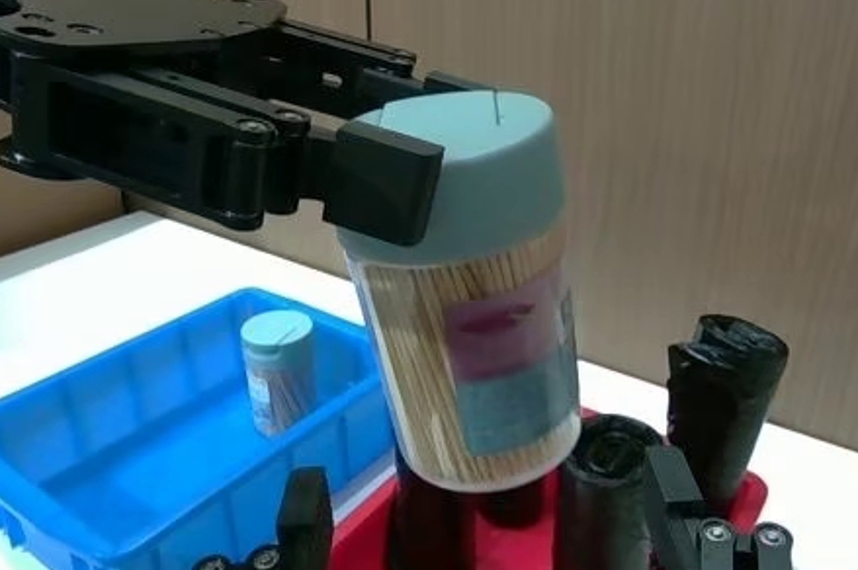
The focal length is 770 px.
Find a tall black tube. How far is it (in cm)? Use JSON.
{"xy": [722, 373], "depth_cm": 36.9}
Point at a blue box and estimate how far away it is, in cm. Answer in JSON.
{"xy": [128, 467], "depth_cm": 52.3}
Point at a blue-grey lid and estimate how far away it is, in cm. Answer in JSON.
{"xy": [501, 180], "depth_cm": 14.4}
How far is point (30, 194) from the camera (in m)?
0.860
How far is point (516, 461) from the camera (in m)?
0.171
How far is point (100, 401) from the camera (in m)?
0.526
